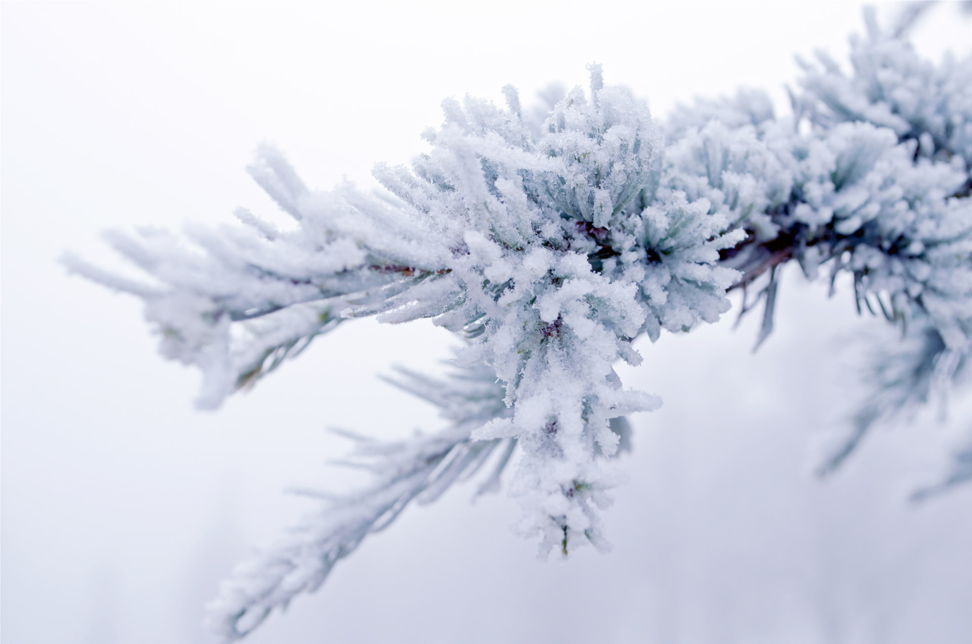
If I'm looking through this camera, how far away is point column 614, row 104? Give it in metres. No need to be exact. Approx. 0.18 m.
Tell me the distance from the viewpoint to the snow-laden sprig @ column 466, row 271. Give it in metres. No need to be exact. Approx. 0.16 m.
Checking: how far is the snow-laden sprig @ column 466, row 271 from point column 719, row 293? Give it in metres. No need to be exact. Approx. 0.08 m.
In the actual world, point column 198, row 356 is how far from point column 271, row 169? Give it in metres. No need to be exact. Approx. 0.05 m.
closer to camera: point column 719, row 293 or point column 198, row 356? Point column 198, row 356.
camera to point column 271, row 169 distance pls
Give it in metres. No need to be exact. Approx. 0.15 m.
